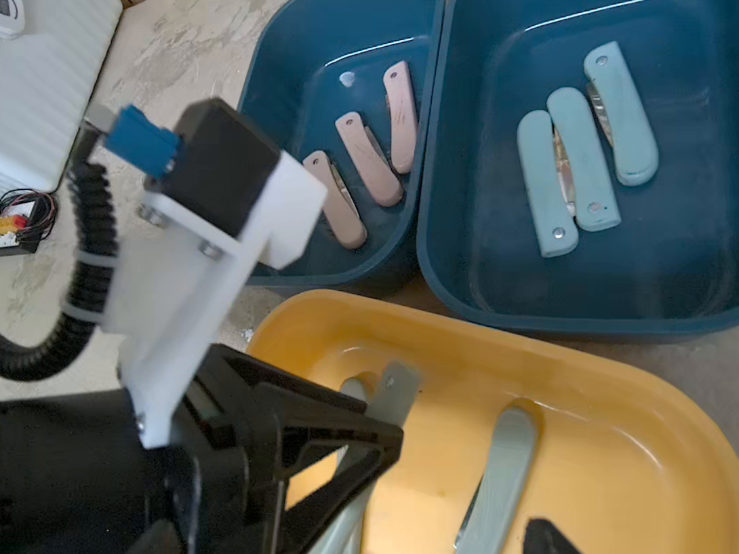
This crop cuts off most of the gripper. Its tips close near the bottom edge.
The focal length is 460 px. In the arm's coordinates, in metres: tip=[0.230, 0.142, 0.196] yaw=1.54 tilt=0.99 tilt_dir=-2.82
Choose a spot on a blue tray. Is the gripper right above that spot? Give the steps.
Blue tray: at (296, 94)
Spot straight below the gripper: (505, 531)
Gap right in the picture ≈ -0.137 m
Gap up in the picture ≈ 0.333 m
Picture right, in the arm's axes = (cos(yaw), sin(yaw)) = (cos(1.54), sin(1.54)) = (0.031, 1.000)
Picture up, in the arm's axes = (-sin(yaw), cos(yaw)) = (-1.000, 0.031)
Move = gap right × picture right + gap up × picture up = -0.137 × (0.031, 1.000) + 0.333 × (-1.000, 0.031) = (-0.337, -0.127) m
Goal = tip + move = (0.230, 0.142) + (-0.337, -0.127) = (-0.107, 0.015) m
Length of the move = √((-0.337)² + (-0.127)²) = 0.360 m
Lined up (within 0.02 m)? 0.360 ≥ 0.02, so no
